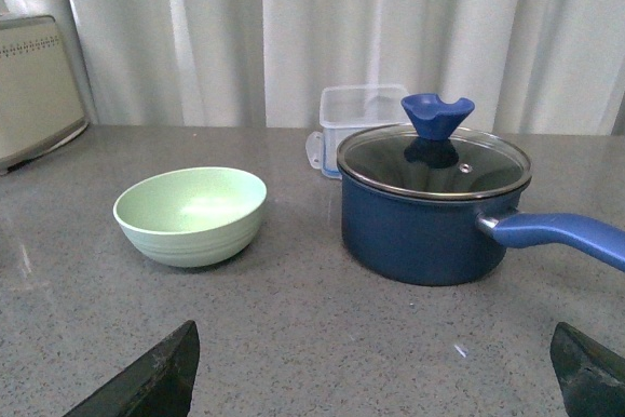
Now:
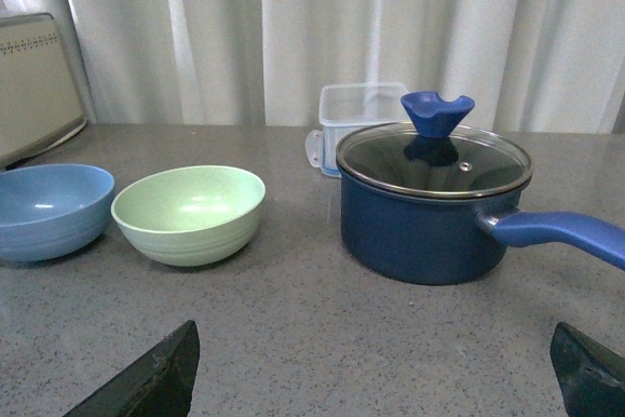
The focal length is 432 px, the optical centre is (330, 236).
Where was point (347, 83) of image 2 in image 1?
[347, 85]
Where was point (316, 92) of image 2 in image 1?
[317, 94]
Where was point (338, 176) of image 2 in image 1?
[339, 178]
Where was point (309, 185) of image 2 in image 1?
[309, 186]
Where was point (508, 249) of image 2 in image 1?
[508, 250]
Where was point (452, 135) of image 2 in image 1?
[452, 137]
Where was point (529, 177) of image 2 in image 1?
[528, 179]
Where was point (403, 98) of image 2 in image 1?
[403, 100]
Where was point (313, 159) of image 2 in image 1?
[314, 160]
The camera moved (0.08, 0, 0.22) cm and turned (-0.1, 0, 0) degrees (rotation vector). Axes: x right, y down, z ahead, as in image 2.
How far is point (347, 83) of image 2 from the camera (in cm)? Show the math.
Same point in image 1: (347, 85)
Lens distortion: small
Corrected for the turn = (347, 85) rotated by (0.1, 0, 0) degrees = (347, 84)
Parallax in y = 84 − 83 = 1 px, too small to triangulate
Estimated depth ≈ 70.4 cm
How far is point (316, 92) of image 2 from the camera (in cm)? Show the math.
Same point in image 1: (317, 94)
Lens distortion: small
Corrected for the turn = (317, 94) rotated by (0.1, 0, 0) degrees = (317, 93)
Parallax in x = 317 − 316 = 1 px, too small to triangulate
Estimated depth ≈ 71.9 cm
